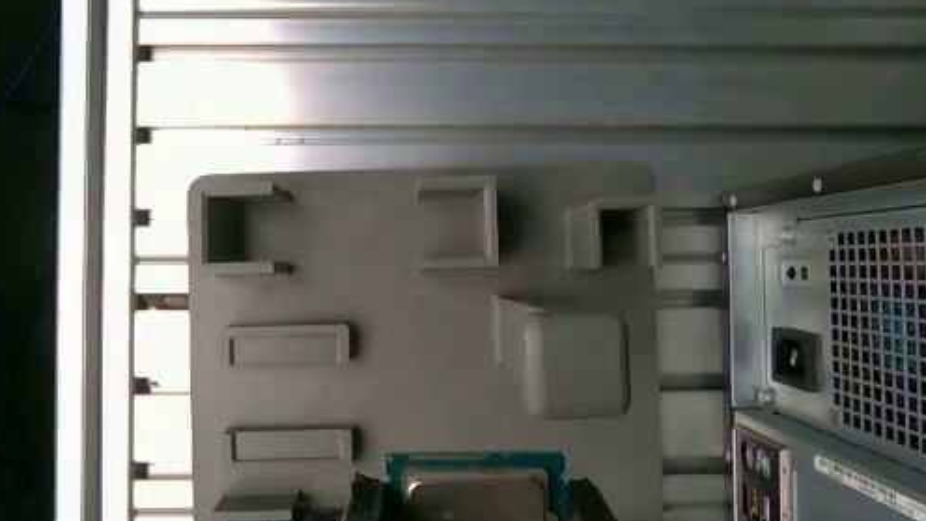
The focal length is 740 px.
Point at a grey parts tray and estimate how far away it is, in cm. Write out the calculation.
Location: (383, 312)
Endpoints: (193, 375), (654, 363)
Size in pixels = sqrt((654 - 193)**2 + (375 - 363)**2) = 461 px
Physical size ~ 21.4 cm
Depth = focal length * physical size / size in pixels = 740 * 21.4 / 461 = 34.4 cm
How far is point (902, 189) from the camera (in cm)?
22.6
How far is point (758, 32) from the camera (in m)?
0.355
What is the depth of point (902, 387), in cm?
24.6
